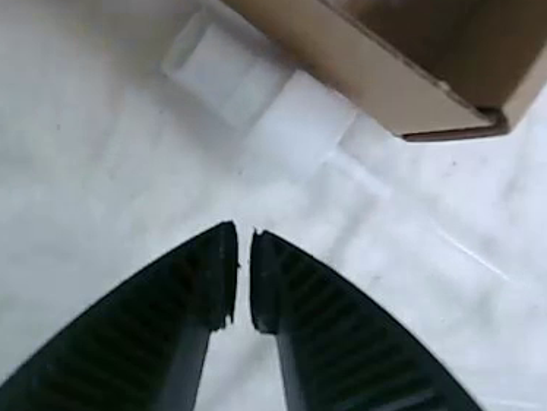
How far is the point at (53, 345) from me, looking through this camera?
(1) 10cm
(2) 5cm

(1) 10cm

What's the range from the camera to the point at (337, 161)?
(1) 9cm
(2) 17cm

(2) 17cm

What distance is the point at (139, 240) from the camera at?
(1) 8cm
(2) 11cm
(3) 16cm

(3) 16cm

Depth-wise, which is further back, the point at (92, 294) or the point at (120, 383)?
(1) the point at (92, 294)
(2) the point at (120, 383)

(1) the point at (92, 294)

delta depth the point at (445, 69) vs the point at (348, 340)?
(1) 6cm
(2) 4cm

(1) 6cm

What's the distance between the point at (53, 345) and the point at (92, 294)?
(1) 6cm
(2) 9cm

(1) 6cm

